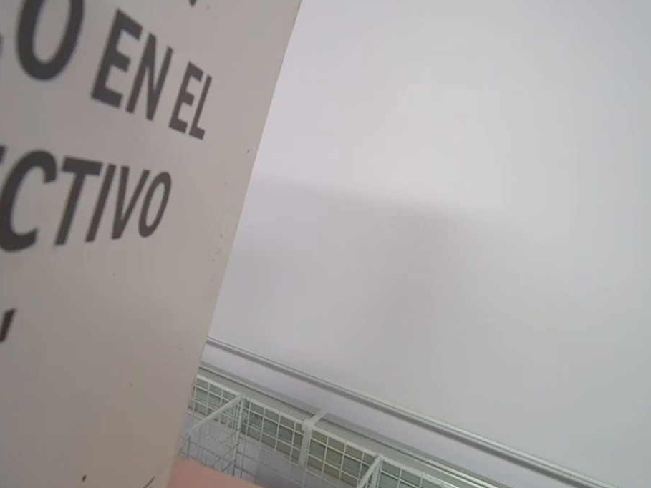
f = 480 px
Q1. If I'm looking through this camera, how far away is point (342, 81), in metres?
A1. Roughly 0.394 m.

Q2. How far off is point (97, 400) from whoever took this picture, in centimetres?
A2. Looks like 10.8 cm.

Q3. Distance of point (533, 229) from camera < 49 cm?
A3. yes

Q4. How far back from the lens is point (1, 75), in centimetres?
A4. Close to 6.1 cm.

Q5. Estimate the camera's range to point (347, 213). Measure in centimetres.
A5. 39.1 cm or so.

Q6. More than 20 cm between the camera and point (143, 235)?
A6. no

